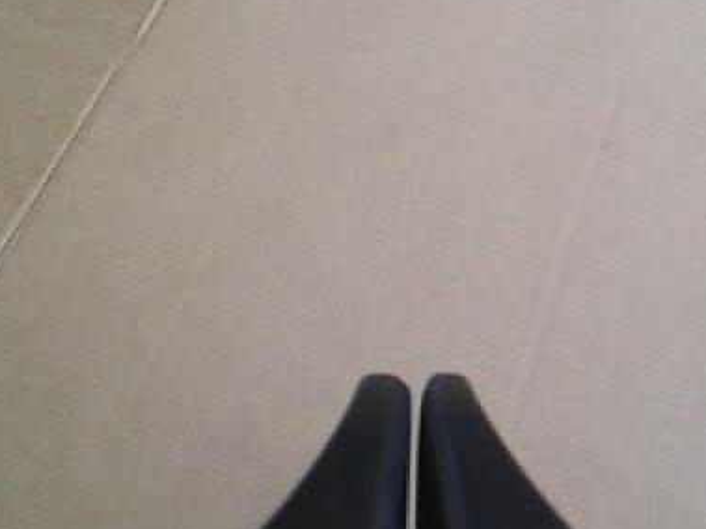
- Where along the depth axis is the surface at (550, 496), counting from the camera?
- Roughly 0.302 m from the viewpoint.
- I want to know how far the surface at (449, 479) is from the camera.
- It's 0.093 m away.
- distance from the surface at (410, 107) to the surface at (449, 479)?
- About 0.273 m, straight-line.
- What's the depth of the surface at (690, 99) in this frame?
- The depth is 0.351 m.
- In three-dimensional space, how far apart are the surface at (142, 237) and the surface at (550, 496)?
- Somewhere around 0.167 m.
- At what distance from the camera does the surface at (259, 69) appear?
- Depth: 0.361 m.
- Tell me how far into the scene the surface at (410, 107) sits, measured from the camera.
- Approximately 0.353 m.
